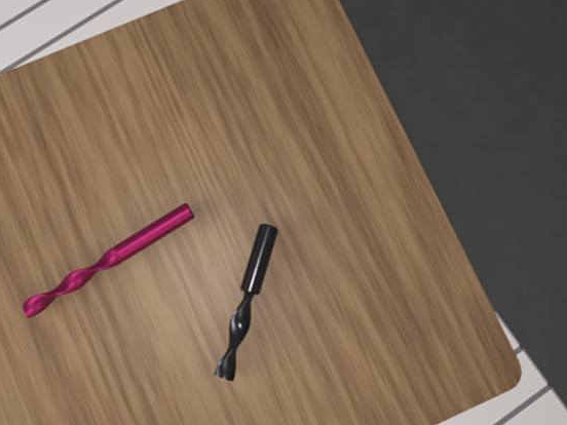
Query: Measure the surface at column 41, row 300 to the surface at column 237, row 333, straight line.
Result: 11.3 cm
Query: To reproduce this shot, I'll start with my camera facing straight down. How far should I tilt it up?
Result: 10°
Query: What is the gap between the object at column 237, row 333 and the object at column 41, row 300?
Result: 3.8 cm
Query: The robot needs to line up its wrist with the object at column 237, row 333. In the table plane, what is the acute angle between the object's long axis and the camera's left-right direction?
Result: 74°
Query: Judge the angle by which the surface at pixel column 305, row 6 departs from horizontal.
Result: 0°
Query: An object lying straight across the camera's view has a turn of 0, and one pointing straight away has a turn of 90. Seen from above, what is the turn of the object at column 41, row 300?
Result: 33°
